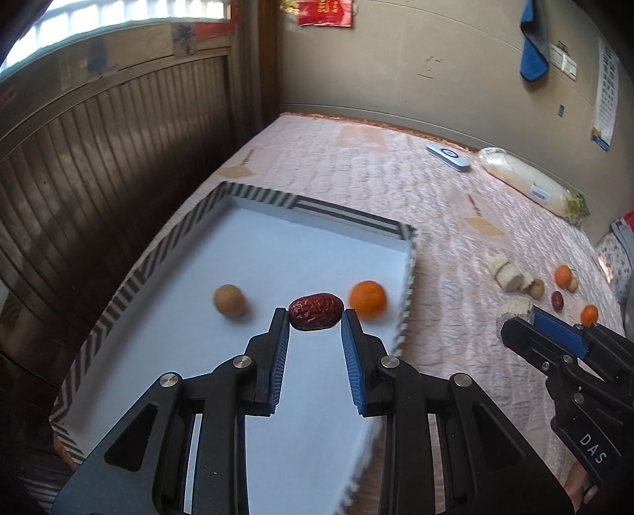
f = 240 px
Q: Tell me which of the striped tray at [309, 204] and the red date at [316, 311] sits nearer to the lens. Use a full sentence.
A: Of the two, the striped tray at [309, 204] and the red date at [316, 311], the one nearest the camera is the red date.
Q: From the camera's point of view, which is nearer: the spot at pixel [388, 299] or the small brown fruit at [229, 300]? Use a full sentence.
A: Comparing the spot at pixel [388, 299] with the small brown fruit at [229, 300], the nearer to the camera is the small brown fruit at [229, 300].
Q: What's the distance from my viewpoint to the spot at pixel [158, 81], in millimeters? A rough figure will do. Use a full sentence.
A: The z-distance from the camera to the spot at pixel [158, 81] is 272 mm.
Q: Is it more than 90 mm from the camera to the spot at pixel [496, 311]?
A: Yes.
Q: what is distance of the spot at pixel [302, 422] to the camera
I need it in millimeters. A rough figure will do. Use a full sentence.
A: The distance from the camera to the spot at pixel [302, 422] is 143 mm.
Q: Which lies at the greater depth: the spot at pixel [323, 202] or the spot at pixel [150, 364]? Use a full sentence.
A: From the camera's viewpoint, the farther of the spot at pixel [323, 202] and the spot at pixel [150, 364] is the spot at pixel [323, 202].
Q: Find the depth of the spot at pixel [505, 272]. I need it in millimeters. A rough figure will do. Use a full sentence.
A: Relative to the camera, the spot at pixel [505, 272] sits at a depth of 213 mm.
